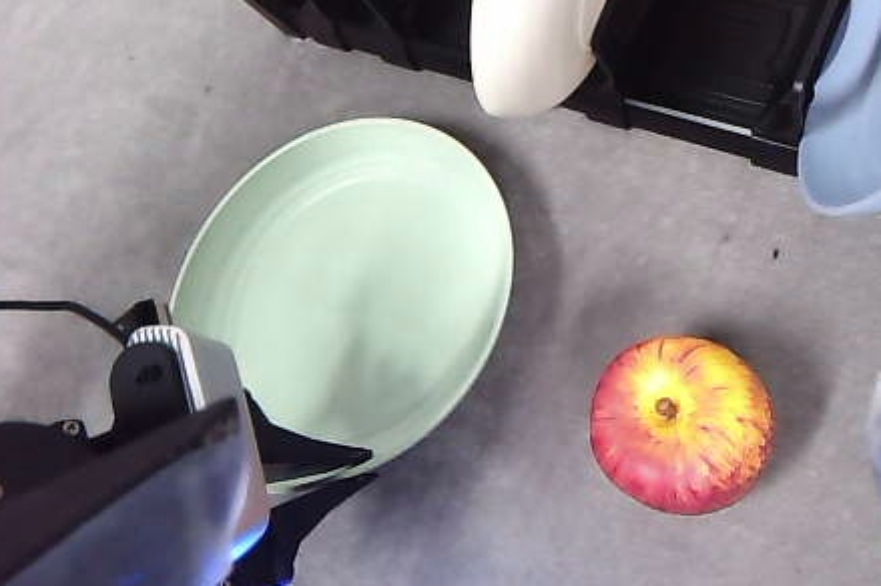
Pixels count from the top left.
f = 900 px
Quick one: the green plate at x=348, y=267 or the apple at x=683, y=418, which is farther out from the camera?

the green plate

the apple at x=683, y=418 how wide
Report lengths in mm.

70 millimeters

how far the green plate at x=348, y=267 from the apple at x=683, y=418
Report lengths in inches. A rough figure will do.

9 inches

